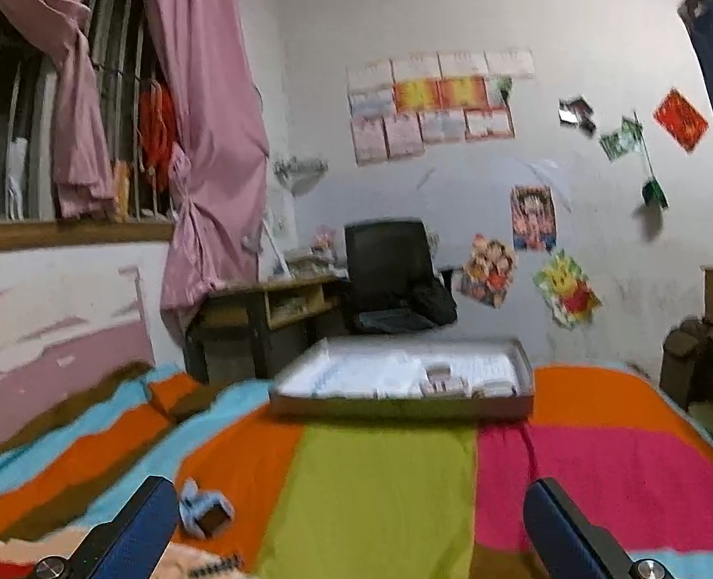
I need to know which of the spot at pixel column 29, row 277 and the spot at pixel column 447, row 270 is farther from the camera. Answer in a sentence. The spot at pixel column 447, row 270 is further away.
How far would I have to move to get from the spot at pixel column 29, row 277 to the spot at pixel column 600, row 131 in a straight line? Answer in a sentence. That's roughly 8.9 feet.
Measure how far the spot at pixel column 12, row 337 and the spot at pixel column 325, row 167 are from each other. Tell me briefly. About 6.7 feet, straight-line.
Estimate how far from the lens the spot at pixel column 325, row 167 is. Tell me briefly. About 8.2 feet.
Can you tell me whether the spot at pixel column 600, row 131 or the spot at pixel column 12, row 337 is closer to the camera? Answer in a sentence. It looks like the spot at pixel column 12, row 337 is nearer.
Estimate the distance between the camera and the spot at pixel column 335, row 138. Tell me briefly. Approximately 8.1 feet.
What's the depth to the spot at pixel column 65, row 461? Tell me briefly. About 2.1 feet from the camera.
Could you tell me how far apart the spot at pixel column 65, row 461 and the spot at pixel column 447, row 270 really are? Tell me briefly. Just about 6.0 feet.
